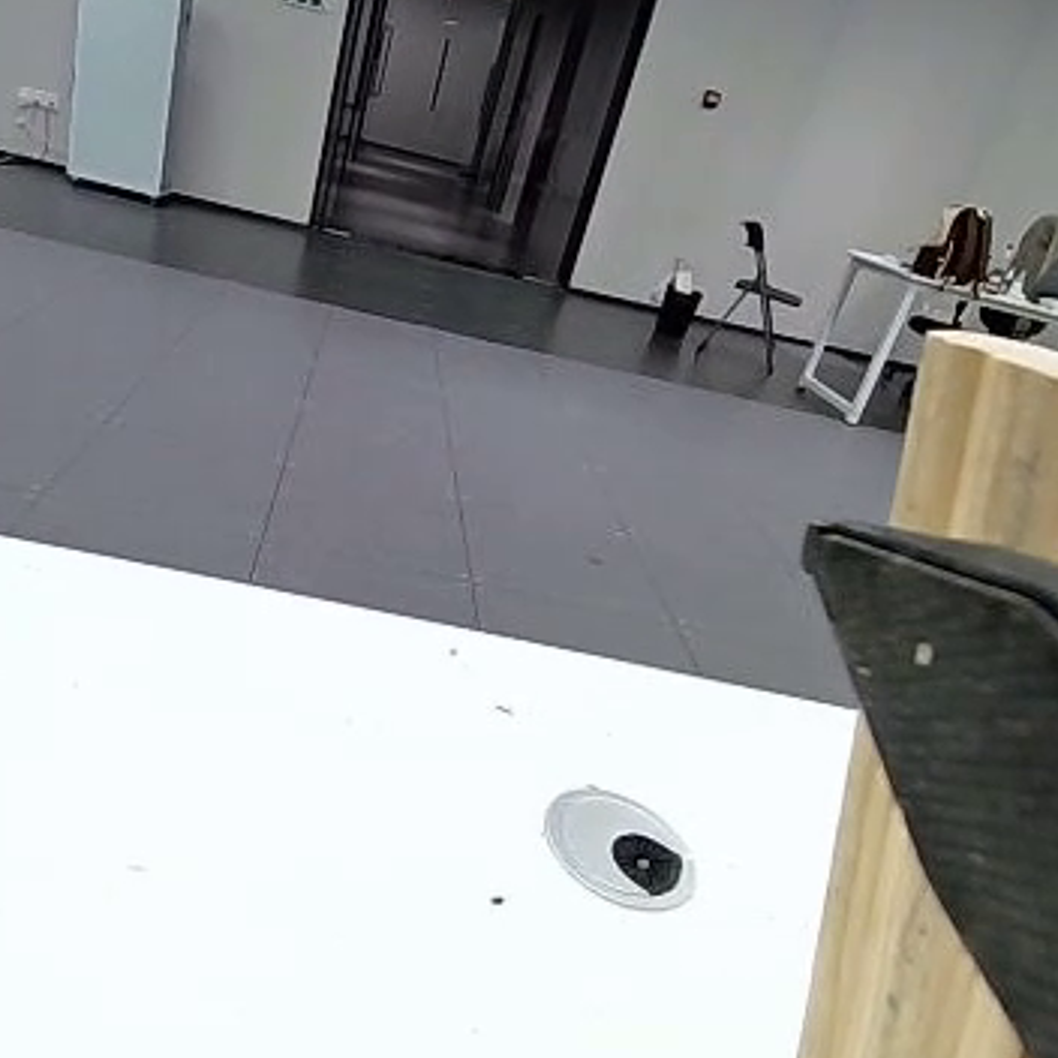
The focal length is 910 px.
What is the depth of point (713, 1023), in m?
0.306
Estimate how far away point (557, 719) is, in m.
0.439
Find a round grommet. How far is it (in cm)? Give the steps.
Position in the image: (623, 855)
Edges: (549, 814), (691, 886)
Span in pixels = sqrt((691 - 549)^2 + (886 - 814)^2) = 159 px
Actual span ≈ 6.2 cm
Distance = focal length * actual span / span in pixels = 910 * 6.2 / 159 = 35.5 cm
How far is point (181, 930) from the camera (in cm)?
28.9
